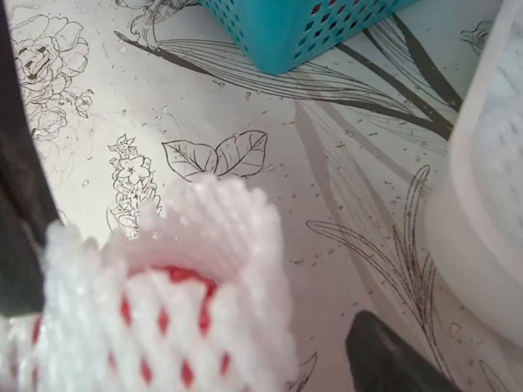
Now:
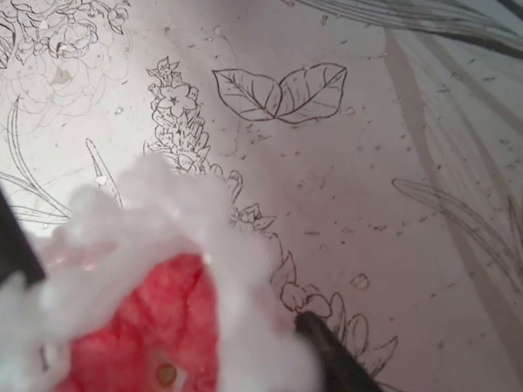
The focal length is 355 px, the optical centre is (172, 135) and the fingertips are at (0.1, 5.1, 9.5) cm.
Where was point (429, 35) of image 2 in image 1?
[328, 103]
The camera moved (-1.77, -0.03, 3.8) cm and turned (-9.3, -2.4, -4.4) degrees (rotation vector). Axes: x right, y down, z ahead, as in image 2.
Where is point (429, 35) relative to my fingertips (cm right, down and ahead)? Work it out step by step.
Same point in image 1: (328, 103)
Lens distortion: small
Without the rotation = (328, 103) rotated by (9.3, 2.4, 4.4) degrees = (355, 56)
Shift in x = 355 − 429 = -74 px
Pixels from centre = 355 − 172 = 183 px
Depth = (focal length × move right − pixels from centre × move ahead) ÷ shift = (355 × (-1.77) − 183 × 3.8) ÷ (-74) = (-628.35 − 695.4) ÷ (-74) = -1323.75 ÷ (-74) = 17.9 cm
Right of the camera ≈ 13.1 cm
Down from the camera ≈ -4.7 cm
From the fingertips = (right, down, depth) − fingertips = (13.1, -4.7, 17.9) − (0.1, 5.1, 9.5) = (13.0, -9.8, 8.4) cm
Would closing now pinch that exact spot? no
